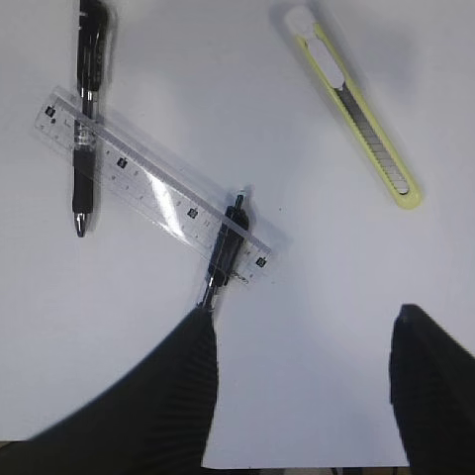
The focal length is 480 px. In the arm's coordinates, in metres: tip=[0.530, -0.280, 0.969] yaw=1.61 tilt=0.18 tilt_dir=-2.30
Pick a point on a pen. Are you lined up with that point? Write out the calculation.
Pen: pixel (81, 155)
Where the gripper would land: (331, 174)
Offset right in the image: about -0.146 m
Offset up in the image: about 0.010 m
Image right, in the arm's axes = (cos(yaw), sin(yaw)) = (cos(1.61), sin(1.61)) = (-0.039, 0.999)
Image up, in the arm's axes = (-sin(yaw), cos(yaw)) = (-0.999, -0.039)
Move = offset right * image right + offset up * image up = -0.146 * (-0.039, 0.999) + 0.010 * (-0.999, -0.039) = (-0.004, -0.146) m
Goal = tip + move = (0.530, -0.280) + (-0.004, -0.146) = (0.526, -0.426) m
Length of the move = sqrt((-0.004)^2 + (-0.146)^2) = 0.146 m
Lined up (within 0.02 m)? 0.146 >= 0.02, so no
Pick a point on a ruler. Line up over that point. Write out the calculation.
Ruler: pixel (130, 170)
Where the gripper would land: (331, 174)
Offset right in the image: about -0.117 m
Offset up in the image: about 0.002 m
Image right, in the arm's axes = (cos(yaw), sin(yaw)) = (cos(1.61), sin(1.61)) = (-0.039, 0.999)
Image up, in the arm's axes = (-sin(yaw), cos(yaw)) = (-0.999, -0.039)
Move = offset right * image right + offset up * image up = -0.117 * (-0.039, 0.999) + 0.002 * (-0.999, -0.039) = (0.003, -0.117) m
Goal = tip + move = (0.530, -0.280) + (0.003, -0.117) = (0.533, -0.397) m
Length of the move = sqrt(0.003^2 + (-0.117)^2) = 0.117 m
Lined up before the move (within 0.02 m)? 0.117 >= 0.02, so no
